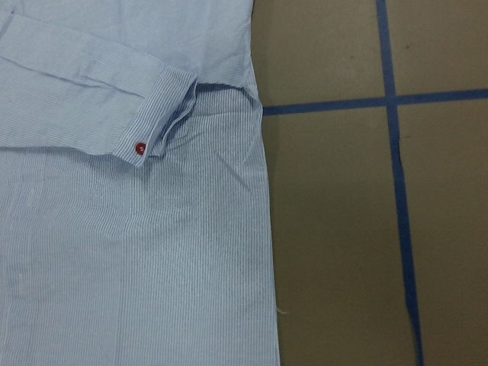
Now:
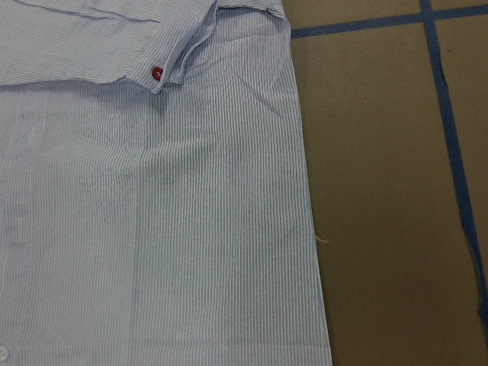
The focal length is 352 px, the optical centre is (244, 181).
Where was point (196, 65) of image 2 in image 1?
[177, 137]
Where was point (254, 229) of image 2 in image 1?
[222, 298]
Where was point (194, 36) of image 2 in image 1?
[176, 111]
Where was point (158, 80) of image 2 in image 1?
[141, 154]
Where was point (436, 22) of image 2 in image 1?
[398, 107]
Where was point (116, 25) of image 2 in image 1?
[106, 94]
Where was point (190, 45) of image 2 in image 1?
[172, 118]
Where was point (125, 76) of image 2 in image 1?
[111, 153]
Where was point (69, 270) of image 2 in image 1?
[63, 324]
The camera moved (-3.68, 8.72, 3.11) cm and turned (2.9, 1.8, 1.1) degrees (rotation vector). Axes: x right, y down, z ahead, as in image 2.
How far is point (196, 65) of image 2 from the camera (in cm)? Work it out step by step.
Match in image 1: (177, 137)
Lens distortion: small
With the camera's turn undone = (177, 137) rotated by (-2.9, -1.8, -1.1) degrees = (165, 156)
Disparity in y = 156 - 65 = 91 px
Pixels from centre = 156 - 181 = -25 px
Depth = (focal length * move down - pixels from centre * move ahead) / disparity = (352 * 8.72 - (-25) * 3.11) / 91 = (3069.44 - (-77.75)) / 91 = 3147.19 / 91 = 34.6 cm
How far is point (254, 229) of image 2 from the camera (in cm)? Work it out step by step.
Match in image 1: (222, 298)
Lens distortion: small
With the camera's turn undone = (222, 298) rotated by (-2.9, -1.8, -1.1) degrees = (213, 319)
Disparity in y = 319 - 229 = 90 px
Pixels from centre = 319 - 181 = 138 px
Depth = (focal length * move down - pixels from centre * move ahead) / disparity = (352 * 8.72 - 138 * 3.11) / 90 = (3069.44 - 429.18) / 90 = 2640.26 / 90 = 29.3 cm
